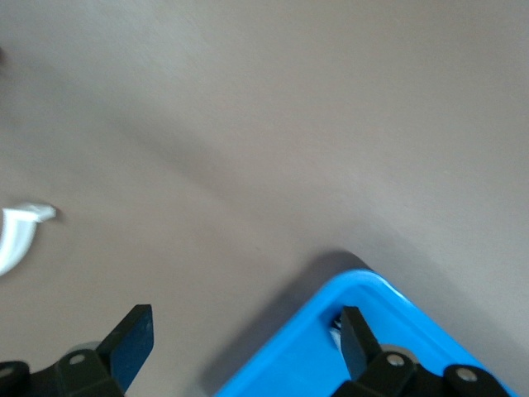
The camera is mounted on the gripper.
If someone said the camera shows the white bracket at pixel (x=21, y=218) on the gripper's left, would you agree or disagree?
agree
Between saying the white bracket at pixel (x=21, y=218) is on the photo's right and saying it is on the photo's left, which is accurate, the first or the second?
the second
